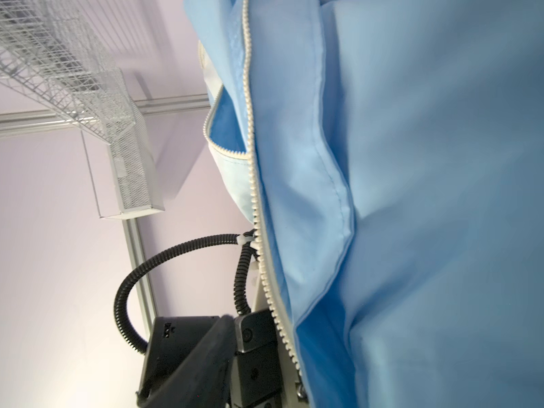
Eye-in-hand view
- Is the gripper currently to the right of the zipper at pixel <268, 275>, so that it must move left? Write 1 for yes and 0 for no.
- 1
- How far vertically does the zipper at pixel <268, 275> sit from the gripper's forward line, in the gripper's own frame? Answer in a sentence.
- On the wrist cam picture, the zipper at pixel <268, 275> is away from where the fingers aim, vertically, by 1.0 centimeters up.
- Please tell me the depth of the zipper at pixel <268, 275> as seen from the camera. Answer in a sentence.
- From where the picture was taken, the zipper at pixel <268, 275> is about 10.5 centimeters away.
